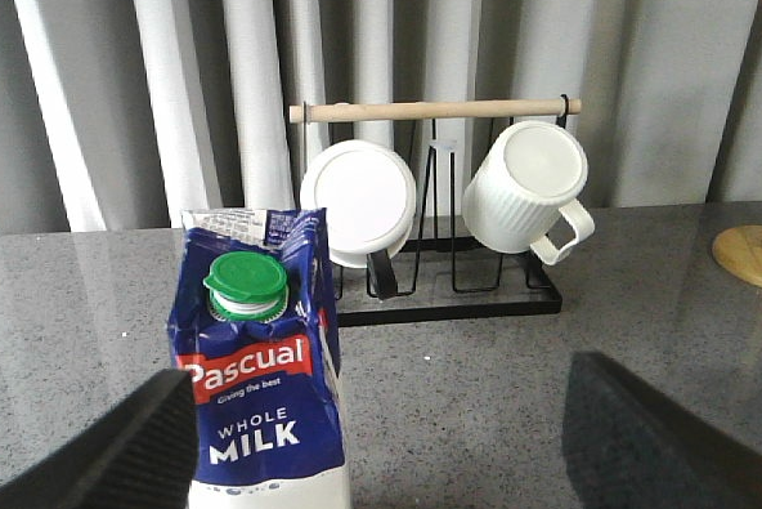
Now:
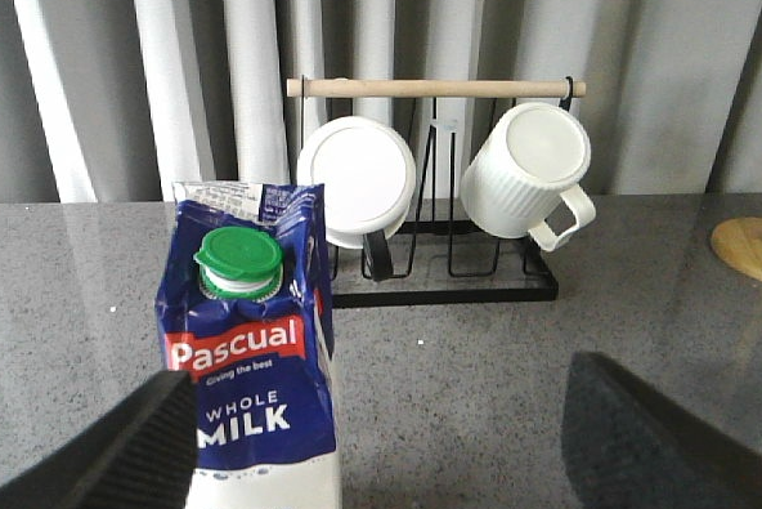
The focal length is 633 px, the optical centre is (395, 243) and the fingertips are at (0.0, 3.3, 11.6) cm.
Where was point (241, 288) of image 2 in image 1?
[249, 310]
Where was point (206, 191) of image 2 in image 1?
[213, 218]
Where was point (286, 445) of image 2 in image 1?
[296, 460]
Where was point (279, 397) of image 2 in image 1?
[288, 414]
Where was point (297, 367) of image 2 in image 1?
[305, 384]
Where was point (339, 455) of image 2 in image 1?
[348, 469]
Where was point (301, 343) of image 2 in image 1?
[308, 361]
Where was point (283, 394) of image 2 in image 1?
[292, 411]
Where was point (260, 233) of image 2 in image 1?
[266, 257]
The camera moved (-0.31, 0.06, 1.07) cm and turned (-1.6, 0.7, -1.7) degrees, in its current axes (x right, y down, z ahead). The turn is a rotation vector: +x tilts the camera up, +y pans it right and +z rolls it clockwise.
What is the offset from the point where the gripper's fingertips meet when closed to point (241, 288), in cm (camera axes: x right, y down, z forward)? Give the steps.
Same point in image 1: (249, 310)
Lens distortion: small
With the camera's turn undone = (249, 310) rotated by (1.6, -0.7, 1.7) degrees = (240, 288)
Disparity in x = 240 − 241 = -1 px, too small to triangulate
Estimated depth ≈ 23.6 cm
Right of the camera = (x − centre x) × depth ÷ focal length = (241 − 395) × 23.6 ÷ 633 = -5.7 cm
Down from the camera = (y − centre y) × depth ÷ focal length = (288 − 243) × 23.6 ÷ 633 = 1.7 cm
Offset = (right, down, depth) − fingertips = (-5.7, 1.7, 23.6) − (0.0, 3.3, 11.6) = (-5.7, -1.6, 12.0) cm
Would the fingertips close on that exact spot? no
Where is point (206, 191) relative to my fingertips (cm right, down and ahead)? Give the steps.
Same point in image 1: (213, 218)
Lens distortion: small
With the camera's turn undone = (213, 218) rotated by (1.6, -0.7, 1.7) degrees = (205, 195)
Disparity in y = 195 − 191 = 4 px, too small to triangulate
Estimated depth ≈ 26.9 cm
Right of the camera = (x − centre x) × depth ÷ focal length = (206 − 395) × 26.9 ÷ 633 = -8.0 cm
Down from the camera = (y − centre y) × depth ÷ focal length = (191 − 243) × 26.9 ÷ 633 = -2.2 cm
Offset = (right, down, depth) − fingertips = (-8.0, -2.2, 26.9) − (0.0, 3.3, 11.6) = (-8.0, -5.5, 15.3) cm
Would the fingertips close on that exact spot? no
